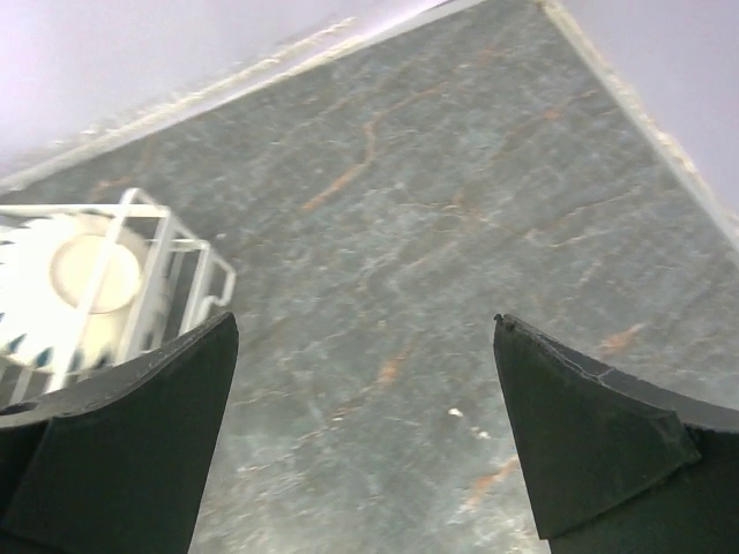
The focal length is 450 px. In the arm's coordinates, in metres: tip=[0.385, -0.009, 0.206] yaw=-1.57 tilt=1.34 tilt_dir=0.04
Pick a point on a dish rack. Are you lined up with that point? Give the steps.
Dish rack: pixel (104, 282)
Where the gripper would land if lowered straight down: (414, 417)
Offset right in the image ≈ -0.184 m
Offset up in the image ≈ 0.073 m
Image right, in the arm's axes = (cos(yaw), sin(yaw)) = (cos(-1.57), sin(-1.57)) = (0.001, -1.000)
Image up, in the arm's axes = (-sin(yaw), cos(yaw)) = (1.000, 0.001)
Move = offset right × image right + offset up × image up = -0.184 × (0.001, -1.000) + 0.073 × (1.000, 0.001) = (0.073, 0.184) m
New position = tip + move = (0.385, -0.009) + (0.073, 0.184) = (0.458, 0.175) m
Length of the move = √(0.073² + 0.184²) = 0.198 m
Lined up (within 0.02 m)? 0.198 ≥ 0.02, so no
